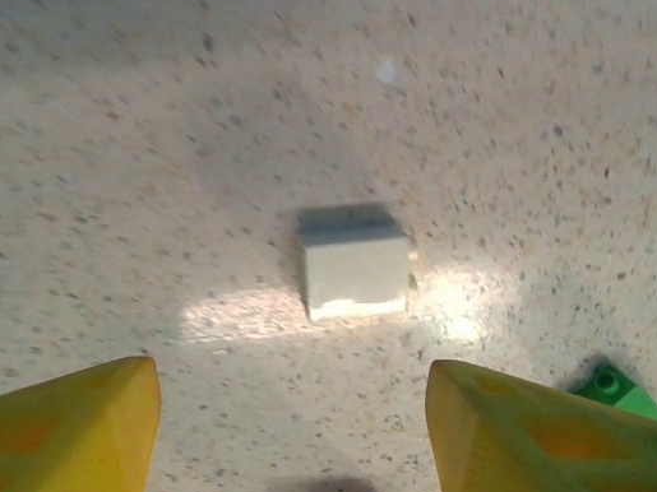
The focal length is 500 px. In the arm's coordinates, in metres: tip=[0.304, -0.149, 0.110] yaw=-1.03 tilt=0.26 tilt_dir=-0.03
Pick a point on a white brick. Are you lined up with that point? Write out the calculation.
White brick: at (355, 261)
Spot straight below the gripper: (254, 229)
Offset right in the picture ≈ 0.034 m
Offset up in the picture ≈ -0.009 m
Picture right, in the arm's axes = (cos(yaw), sin(yaw)) = (cos(-1.03), sin(-1.03)) = (0.515, -0.857)
Picture up, in the arm's axes = (-sin(yaw), cos(yaw)) = (0.857, 0.515)
Move = offset right · picture right + offset up · picture up = 0.034 · (0.515, -0.857) + (-0.009) · (0.857, 0.515) = (0.010, -0.034) m
Goal = tip + move = (0.304, -0.149) + (0.010, -0.034) = (0.314, -0.183) m
Length of the move = √(0.010² + (-0.034)²) = 0.035 m
Lined up (within 0.02 m)? 0.035 ≥ 0.02, so no
